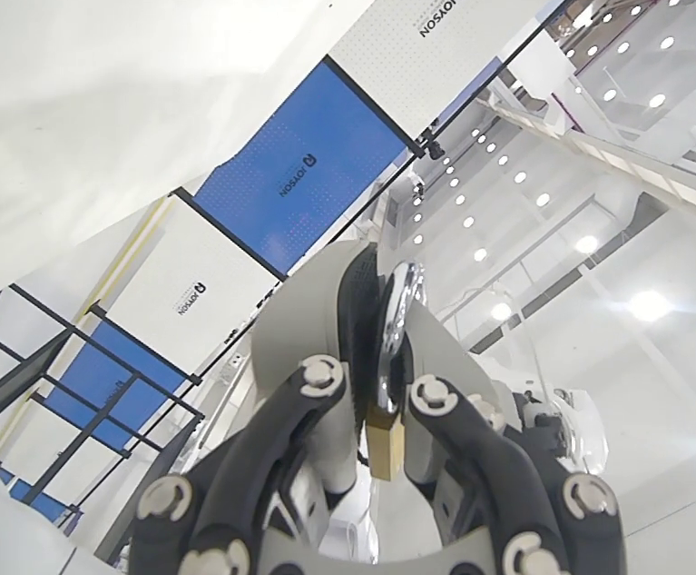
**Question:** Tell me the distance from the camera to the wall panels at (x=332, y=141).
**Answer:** 10.0 feet.

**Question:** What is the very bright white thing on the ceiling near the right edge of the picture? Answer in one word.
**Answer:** Light

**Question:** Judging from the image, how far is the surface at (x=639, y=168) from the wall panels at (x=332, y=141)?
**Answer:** 20.0 feet.

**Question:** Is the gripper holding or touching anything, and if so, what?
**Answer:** It is holding a shiny, silver-rimmed object between its fingertips.

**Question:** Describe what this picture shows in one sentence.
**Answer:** A robot gripper with black linked fingers holds a shiny metallic object in a large bright indoor space with blue and white panels and many ceiling lights.

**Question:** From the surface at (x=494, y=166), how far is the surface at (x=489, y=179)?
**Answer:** 1.0 feet.

